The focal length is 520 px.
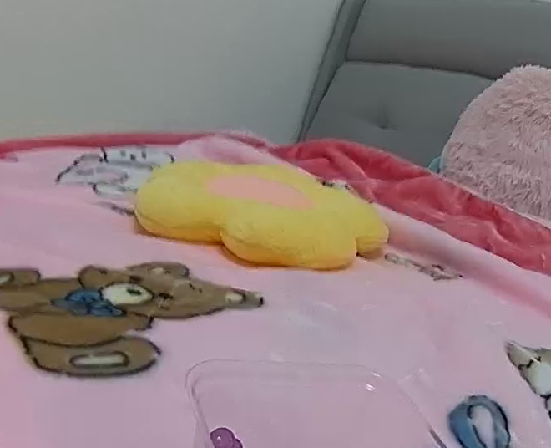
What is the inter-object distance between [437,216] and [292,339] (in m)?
0.511

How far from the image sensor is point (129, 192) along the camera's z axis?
0.729 m

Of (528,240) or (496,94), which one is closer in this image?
(528,240)

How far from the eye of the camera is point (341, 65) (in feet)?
5.113

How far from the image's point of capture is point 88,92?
1.177 meters

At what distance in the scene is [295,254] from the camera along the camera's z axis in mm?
524

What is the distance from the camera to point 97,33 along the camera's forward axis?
3.766ft

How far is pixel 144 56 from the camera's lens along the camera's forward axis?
1241mm

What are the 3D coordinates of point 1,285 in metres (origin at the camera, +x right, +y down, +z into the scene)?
(-0.221, 0.040, 0.373)

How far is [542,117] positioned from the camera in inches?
33.81

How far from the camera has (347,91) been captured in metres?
1.487

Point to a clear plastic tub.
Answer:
(295,405)

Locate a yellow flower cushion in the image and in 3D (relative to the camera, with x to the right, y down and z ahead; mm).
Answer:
(266, 209), at (-9, -16, 555)

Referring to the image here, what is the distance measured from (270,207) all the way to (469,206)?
0.434 meters

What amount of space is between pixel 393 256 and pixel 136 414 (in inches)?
18.65

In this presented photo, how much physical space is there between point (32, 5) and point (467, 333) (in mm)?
1124

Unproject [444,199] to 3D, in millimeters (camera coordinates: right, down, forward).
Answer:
(287, -53, 853)

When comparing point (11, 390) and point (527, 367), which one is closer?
point (11, 390)

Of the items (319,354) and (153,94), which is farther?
(153,94)
